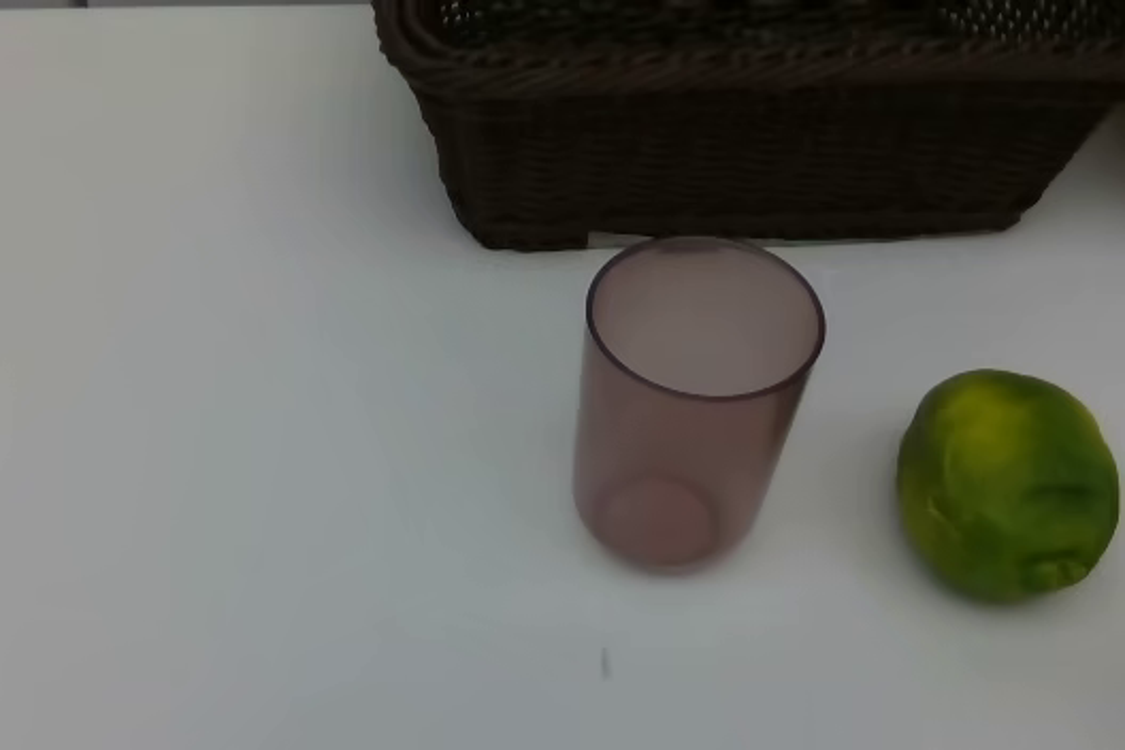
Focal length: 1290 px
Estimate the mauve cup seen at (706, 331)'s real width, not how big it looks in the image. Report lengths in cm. Maybe 6.2cm.
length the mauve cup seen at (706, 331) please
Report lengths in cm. 10.7cm or so.
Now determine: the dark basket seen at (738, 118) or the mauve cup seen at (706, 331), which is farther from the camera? The more distant is the dark basket.
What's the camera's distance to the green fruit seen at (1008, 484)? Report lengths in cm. The camera is 39.9cm from the green fruit seen at (1008, 484).
